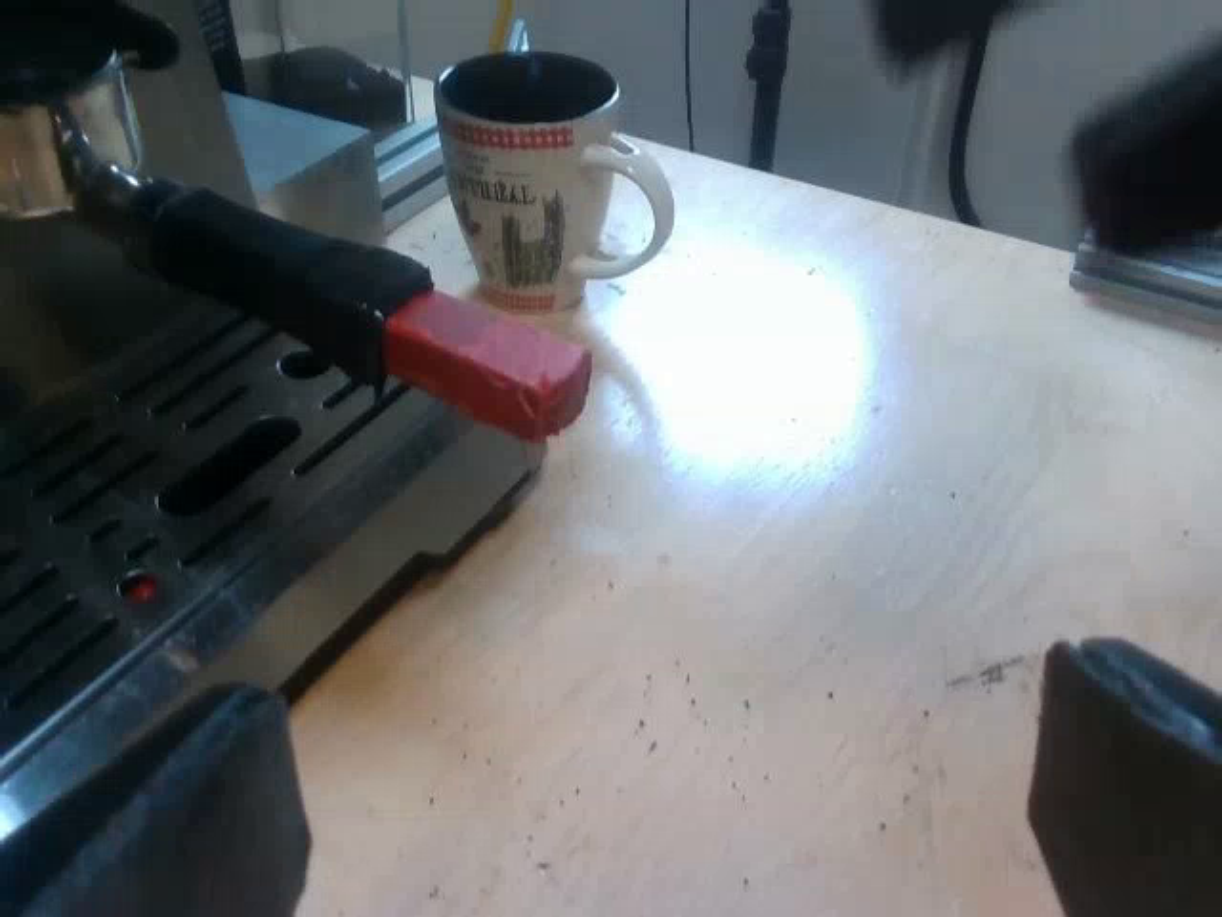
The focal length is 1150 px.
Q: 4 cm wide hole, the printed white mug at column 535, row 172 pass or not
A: no
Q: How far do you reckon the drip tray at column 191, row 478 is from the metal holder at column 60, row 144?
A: 11.2 cm
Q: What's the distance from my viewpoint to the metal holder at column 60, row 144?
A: 30.3 cm
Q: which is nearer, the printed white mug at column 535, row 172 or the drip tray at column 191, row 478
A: the drip tray
